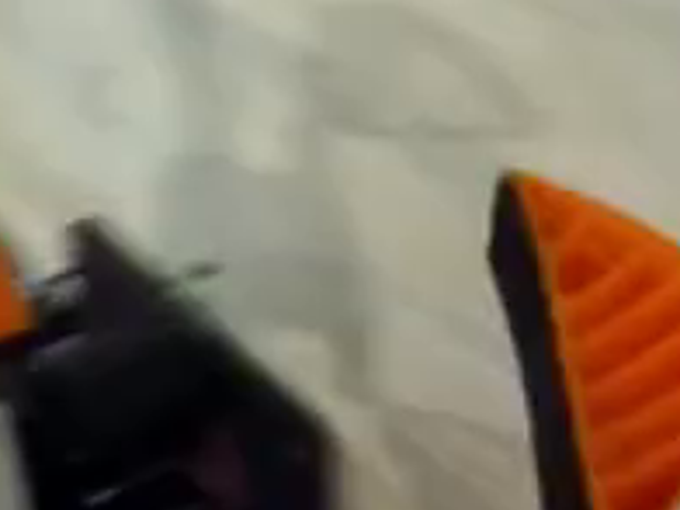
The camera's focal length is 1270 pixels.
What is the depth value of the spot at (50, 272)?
0.68 meters, roughly.
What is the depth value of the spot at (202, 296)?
0.54 meters, roughly.
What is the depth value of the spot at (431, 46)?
0.37 meters, roughly.
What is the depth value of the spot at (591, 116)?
0.33 meters, roughly.
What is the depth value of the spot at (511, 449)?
0.41 meters, roughly.
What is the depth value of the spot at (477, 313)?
0.40 meters, roughly.
